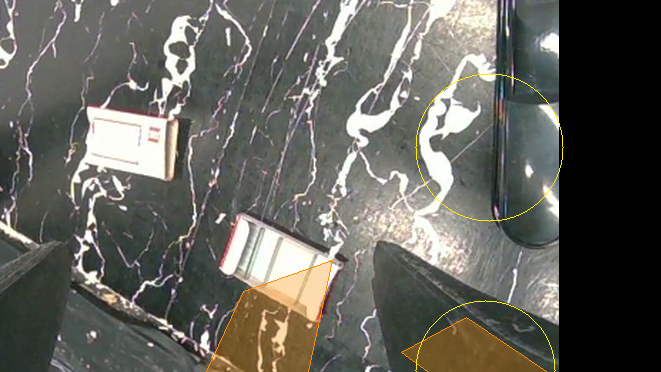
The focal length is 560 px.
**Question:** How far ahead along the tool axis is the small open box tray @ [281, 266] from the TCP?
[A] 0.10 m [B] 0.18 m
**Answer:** [A] 0.10 m

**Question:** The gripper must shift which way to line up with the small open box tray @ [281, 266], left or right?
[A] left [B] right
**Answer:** [B] right

